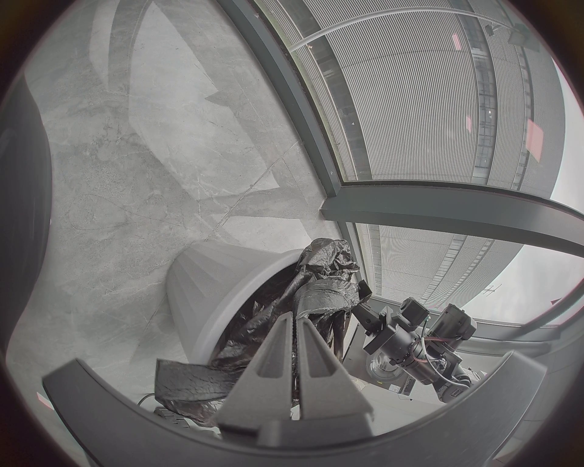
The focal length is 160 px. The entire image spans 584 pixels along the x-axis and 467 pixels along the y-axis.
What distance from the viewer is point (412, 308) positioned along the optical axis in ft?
0.610

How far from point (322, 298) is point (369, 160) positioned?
1.903 ft

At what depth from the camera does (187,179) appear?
0.251 meters

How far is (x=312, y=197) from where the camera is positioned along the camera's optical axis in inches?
22.62

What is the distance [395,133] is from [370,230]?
1.704ft

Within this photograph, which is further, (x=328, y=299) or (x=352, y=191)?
(x=352, y=191)

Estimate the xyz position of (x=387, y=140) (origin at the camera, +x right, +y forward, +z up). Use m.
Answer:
(0.305, 0.411, 0.306)

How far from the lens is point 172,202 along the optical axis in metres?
0.238

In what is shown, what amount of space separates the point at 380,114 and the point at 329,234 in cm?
51.8

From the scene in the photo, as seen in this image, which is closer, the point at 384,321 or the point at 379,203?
the point at 384,321

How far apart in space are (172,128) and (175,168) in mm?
77

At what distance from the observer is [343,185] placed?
651 millimetres

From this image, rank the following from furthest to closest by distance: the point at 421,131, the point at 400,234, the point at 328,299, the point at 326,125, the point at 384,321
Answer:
the point at 400,234, the point at 326,125, the point at 421,131, the point at 384,321, the point at 328,299

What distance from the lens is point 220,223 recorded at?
320 millimetres

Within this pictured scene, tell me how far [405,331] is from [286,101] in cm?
62.5

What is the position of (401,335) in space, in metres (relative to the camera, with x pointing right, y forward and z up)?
(0.167, 0.187, -0.154)

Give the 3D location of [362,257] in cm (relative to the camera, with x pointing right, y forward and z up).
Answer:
(48.3, 102.3, -15.5)

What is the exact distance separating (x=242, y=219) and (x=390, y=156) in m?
0.515

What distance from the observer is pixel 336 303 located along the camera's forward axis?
0.095 metres

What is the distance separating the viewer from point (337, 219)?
62.0 cm

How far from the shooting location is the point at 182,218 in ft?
0.838

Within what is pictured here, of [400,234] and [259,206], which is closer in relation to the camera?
[259,206]

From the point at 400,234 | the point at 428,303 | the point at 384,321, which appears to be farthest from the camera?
the point at 428,303
